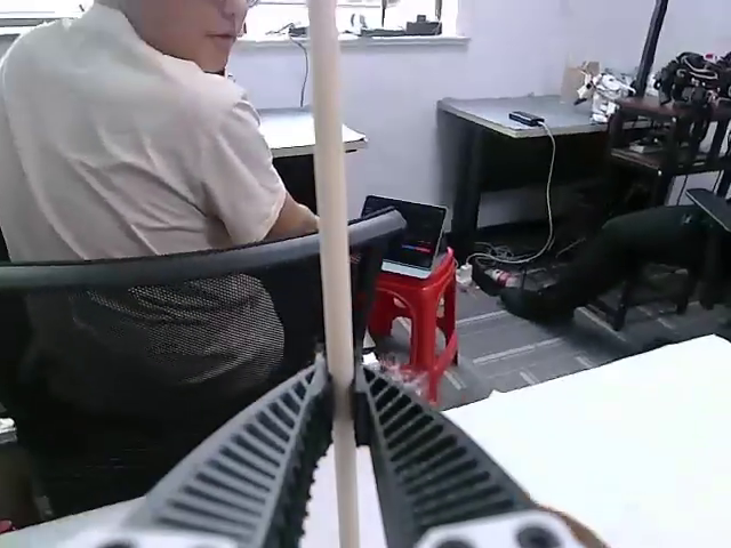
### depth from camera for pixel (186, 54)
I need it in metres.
~0.624 metres

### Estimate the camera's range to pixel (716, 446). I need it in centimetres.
~50.3 centimetres

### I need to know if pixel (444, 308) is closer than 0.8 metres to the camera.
Nope

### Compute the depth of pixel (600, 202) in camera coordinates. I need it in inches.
~83.1 inches

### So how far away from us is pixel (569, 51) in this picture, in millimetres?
~2274 millimetres

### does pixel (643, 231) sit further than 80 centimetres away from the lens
Yep

